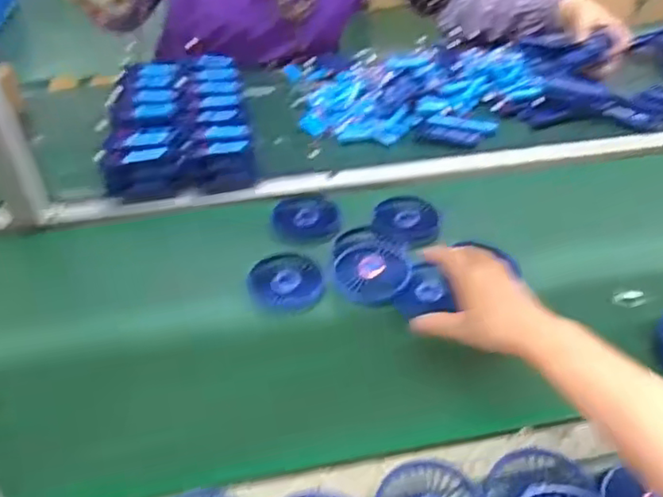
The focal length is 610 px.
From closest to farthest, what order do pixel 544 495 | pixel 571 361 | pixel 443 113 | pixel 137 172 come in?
pixel 571 361
pixel 544 495
pixel 137 172
pixel 443 113

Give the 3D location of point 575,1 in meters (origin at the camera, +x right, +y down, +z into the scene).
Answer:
(0.390, -0.392, 0.993)

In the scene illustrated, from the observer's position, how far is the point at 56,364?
59.1 centimetres

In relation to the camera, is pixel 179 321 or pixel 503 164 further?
pixel 503 164

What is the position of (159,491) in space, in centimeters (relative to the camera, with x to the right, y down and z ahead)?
(-18.1, 25.7, 62.9)

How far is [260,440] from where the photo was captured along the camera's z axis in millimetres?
702

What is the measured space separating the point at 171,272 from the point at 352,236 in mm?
214

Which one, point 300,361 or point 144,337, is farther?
point 300,361

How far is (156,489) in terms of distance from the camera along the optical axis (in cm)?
62.6

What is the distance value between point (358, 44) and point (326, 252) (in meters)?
1.994

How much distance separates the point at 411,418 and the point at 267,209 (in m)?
0.315

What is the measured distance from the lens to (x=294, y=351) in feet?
2.418

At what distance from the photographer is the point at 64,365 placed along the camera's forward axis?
0.597 m

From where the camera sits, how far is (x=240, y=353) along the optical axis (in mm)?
717

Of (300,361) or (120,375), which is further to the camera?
(300,361)

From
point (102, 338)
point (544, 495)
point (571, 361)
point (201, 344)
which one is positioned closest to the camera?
point (571, 361)

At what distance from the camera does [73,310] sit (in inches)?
24.39

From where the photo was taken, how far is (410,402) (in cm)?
73.3

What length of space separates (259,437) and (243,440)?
0.019 metres

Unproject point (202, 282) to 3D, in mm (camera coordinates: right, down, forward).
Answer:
(-153, 41, 716)

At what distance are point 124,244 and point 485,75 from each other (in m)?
0.611

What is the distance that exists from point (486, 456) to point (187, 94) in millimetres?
681

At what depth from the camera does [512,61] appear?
3.162 ft
